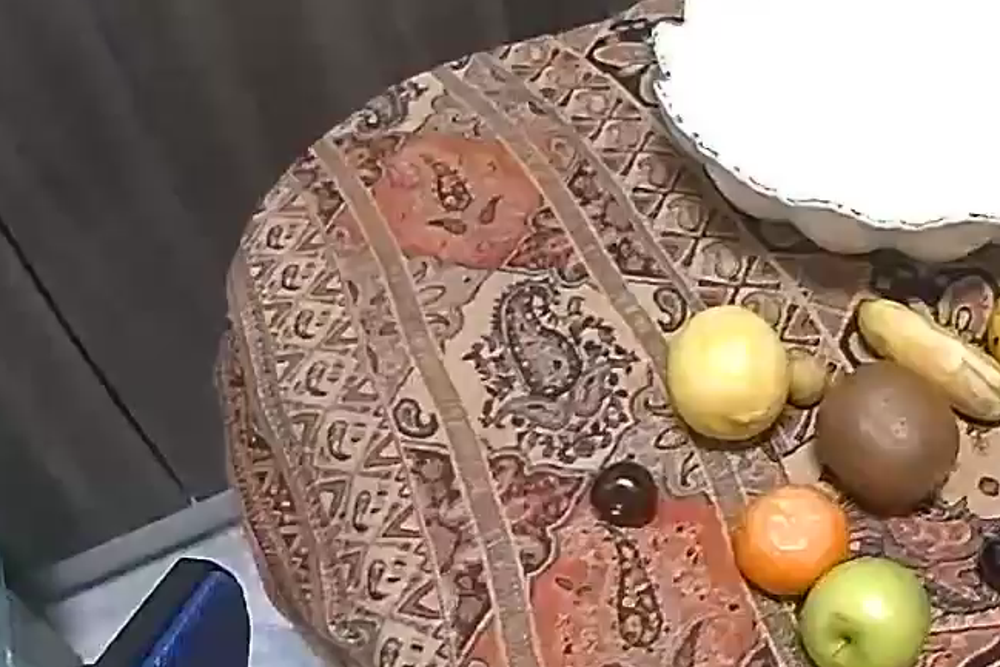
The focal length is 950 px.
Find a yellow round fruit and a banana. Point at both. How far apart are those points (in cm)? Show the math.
Yellow round fruit: pixel (724, 372), depth ≈ 39.7 cm
Banana: pixel (943, 359), depth ≈ 42.2 cm
Difference across the image ≈ 10.5 cm
Depth difference = 42.2 - 39.7 = 2.5 cm
Distance = √(difference across the image² + depth difference²) = √(10.5² + 2.5²) = 10.8 cm
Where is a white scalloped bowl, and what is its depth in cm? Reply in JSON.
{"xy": [892, 102], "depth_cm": 58.7}
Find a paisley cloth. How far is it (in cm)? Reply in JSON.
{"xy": [493, 638], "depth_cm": 36.5}
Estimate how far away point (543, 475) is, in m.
0.420
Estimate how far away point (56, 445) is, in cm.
74.2
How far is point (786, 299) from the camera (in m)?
0.487
